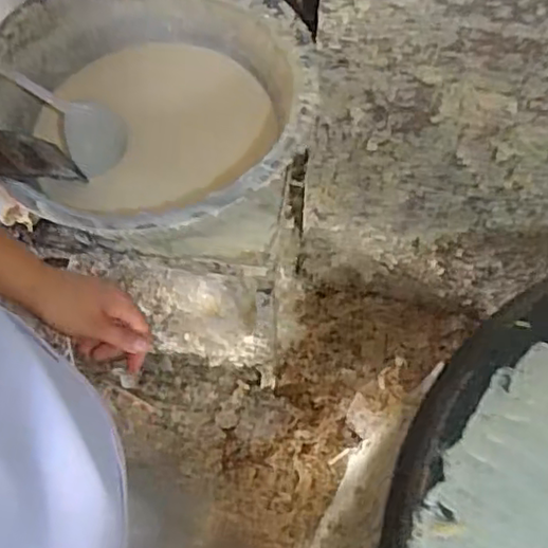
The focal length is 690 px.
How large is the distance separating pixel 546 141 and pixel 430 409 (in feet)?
1.502

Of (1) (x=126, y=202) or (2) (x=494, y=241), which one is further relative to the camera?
(2) (x=494, y=241)

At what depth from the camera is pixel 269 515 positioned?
1.209m

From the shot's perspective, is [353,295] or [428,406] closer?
[428,406]

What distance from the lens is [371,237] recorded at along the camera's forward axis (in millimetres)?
1159

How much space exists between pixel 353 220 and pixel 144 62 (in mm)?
406

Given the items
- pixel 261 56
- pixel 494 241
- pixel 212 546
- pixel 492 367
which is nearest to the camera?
pixel 492 367

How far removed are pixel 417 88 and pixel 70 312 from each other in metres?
0.540

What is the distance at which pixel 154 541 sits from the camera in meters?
1.218

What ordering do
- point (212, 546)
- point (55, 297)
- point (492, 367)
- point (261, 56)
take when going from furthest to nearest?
point (212, 546) > point (261, 56) > point (492, 367) > point (55, 297)

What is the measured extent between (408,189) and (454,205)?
7.2 centimetres

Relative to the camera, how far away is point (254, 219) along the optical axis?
3.020 ft

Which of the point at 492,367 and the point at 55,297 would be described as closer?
the point at 55,297

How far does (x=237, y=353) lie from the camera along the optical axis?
112.3 cm

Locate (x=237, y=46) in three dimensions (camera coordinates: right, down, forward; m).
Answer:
(-0.050, -0.305, 0.954)

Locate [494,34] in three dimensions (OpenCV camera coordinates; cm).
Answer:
(23.8, -25.7, 77.8)

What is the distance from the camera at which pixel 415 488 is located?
54.9 centimetres

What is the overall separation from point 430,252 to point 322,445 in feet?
1.279

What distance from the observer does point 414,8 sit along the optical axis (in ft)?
2.534

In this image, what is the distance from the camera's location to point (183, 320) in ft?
3.808

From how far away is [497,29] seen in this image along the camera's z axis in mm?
770

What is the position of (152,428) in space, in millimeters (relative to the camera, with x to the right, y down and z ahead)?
(-232, 297, 1290)

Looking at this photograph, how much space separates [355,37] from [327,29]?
35 mm
